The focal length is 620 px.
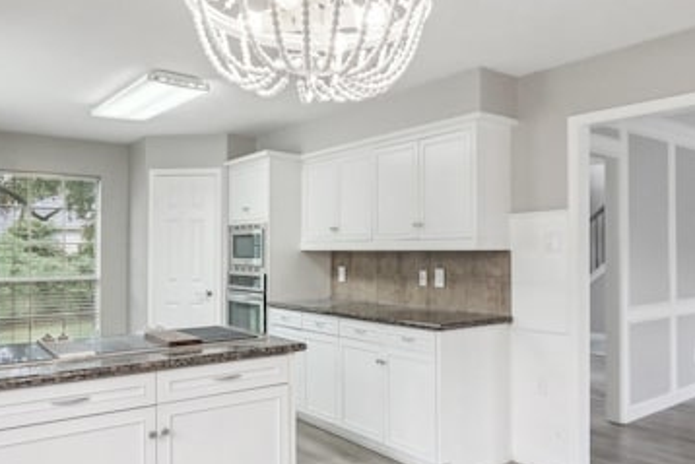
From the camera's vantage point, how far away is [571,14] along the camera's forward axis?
9.74 feet

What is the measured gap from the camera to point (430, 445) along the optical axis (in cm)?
368

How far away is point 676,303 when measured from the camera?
199 inches

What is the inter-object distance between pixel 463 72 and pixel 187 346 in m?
2.37

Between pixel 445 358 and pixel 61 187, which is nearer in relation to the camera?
pixel 445 358

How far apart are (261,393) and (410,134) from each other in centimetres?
216

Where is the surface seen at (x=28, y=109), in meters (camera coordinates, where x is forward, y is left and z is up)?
(5.49, 2.58, 1.00)

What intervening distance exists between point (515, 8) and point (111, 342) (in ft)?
8.14

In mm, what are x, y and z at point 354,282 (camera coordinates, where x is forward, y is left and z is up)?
(5535, -78, -448)

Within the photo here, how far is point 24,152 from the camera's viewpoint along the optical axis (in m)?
6.60

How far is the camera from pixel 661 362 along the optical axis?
492 cm

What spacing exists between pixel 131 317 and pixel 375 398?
3.72 m

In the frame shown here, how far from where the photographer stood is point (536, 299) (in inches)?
148

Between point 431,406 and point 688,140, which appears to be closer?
point 431,406

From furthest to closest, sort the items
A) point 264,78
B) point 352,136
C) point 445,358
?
point 352,136, point 445,358, point 264,78

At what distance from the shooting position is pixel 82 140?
6.87m

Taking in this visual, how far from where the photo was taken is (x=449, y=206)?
3965 millimetres

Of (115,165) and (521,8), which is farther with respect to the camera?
(115,165)

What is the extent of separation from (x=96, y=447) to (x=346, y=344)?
215 centimetres

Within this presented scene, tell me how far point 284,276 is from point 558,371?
264 centimetres

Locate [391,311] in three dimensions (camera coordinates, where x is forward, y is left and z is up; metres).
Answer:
(4.50, -0.33, -0.58)

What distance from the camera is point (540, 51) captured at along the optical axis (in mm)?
3500

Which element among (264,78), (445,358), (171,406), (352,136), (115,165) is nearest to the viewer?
(264,78)
